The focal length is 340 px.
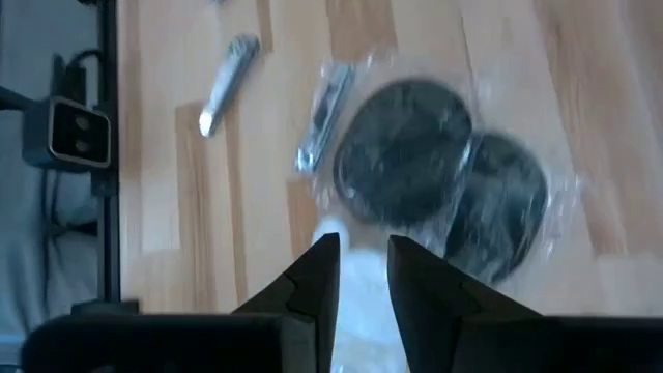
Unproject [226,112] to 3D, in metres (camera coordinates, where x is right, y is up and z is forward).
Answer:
(-0.080, 0.057, 0.255)

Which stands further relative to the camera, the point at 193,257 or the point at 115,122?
the point at 115,122

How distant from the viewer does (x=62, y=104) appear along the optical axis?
0.235 m

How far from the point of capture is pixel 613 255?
0.606 feet

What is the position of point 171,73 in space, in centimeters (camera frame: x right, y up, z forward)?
(-13.1, 9.4, 27.3)

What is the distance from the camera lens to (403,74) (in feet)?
0.745

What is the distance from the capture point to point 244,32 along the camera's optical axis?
262 mm

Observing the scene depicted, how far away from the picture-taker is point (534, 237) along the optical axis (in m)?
0.189

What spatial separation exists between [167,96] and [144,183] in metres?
0.072

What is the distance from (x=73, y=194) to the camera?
0.928ft

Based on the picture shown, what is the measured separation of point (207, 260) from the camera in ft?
0.790

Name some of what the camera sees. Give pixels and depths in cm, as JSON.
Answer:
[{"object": "white packet", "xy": [356, 270], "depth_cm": 18.8}]

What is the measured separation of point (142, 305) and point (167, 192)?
0.085 meters

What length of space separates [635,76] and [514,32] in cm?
7.2

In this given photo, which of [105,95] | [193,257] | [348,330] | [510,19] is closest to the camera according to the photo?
[348,330]

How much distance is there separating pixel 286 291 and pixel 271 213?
0.562ft

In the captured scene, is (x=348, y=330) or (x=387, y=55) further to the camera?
(x=387, y=55)

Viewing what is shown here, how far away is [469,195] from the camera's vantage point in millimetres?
192
